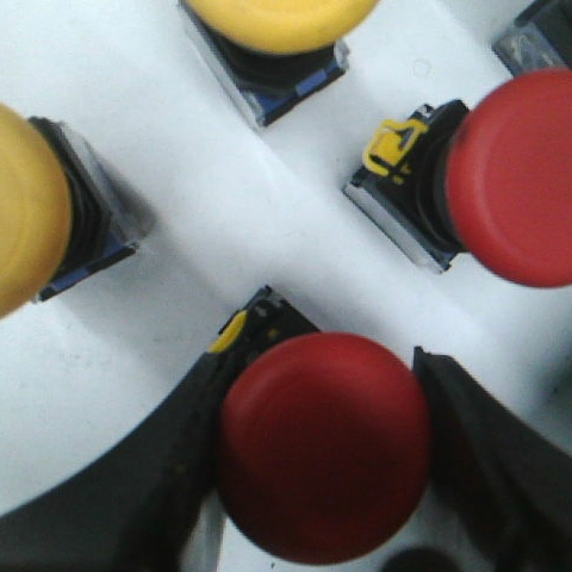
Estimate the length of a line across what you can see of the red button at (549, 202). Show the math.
Real size ≈ 3.7 cm
Edge pixels: (549, 70), (549, 286)
Apparent size = 286 - 70 = 216 px
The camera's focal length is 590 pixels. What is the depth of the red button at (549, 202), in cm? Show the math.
Distance from the camera = focal length * real size / apparent size = 590 * 3.7 / 216 = 10.1 cm
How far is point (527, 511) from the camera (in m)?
0.062
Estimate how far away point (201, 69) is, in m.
0.165
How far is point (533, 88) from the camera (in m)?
0.100
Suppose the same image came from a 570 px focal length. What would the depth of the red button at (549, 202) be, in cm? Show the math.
Distance from the camera = focal length * real size / apparent size = 570 * 3.7 / 216 = 9.8 cm
